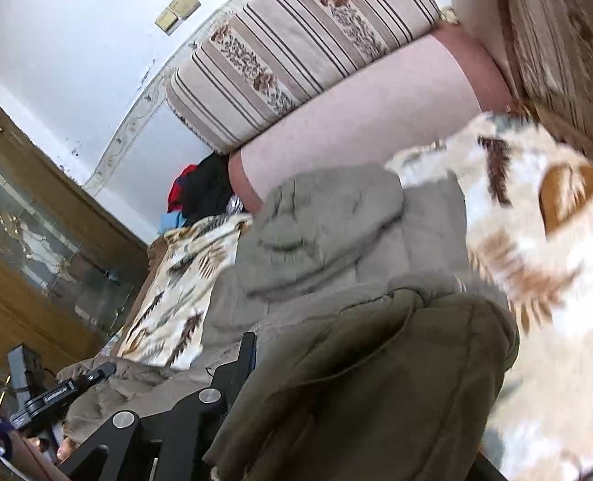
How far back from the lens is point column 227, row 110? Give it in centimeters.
The camera sees point column 227, row 110 at a depth of 69.6 cm.
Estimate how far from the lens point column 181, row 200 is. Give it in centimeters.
From the lens, point column 181, row 200 is about 105.6 cm away.
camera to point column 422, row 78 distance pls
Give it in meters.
The z-distance from the camera to point column 422, row 78 is 0.501 m.
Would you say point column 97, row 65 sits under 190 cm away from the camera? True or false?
True.
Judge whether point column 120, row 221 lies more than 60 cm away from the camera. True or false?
True.
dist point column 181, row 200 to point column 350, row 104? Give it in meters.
Going straight from point column 181, row 200 to point column 350, row 104 covers 0.759 m.
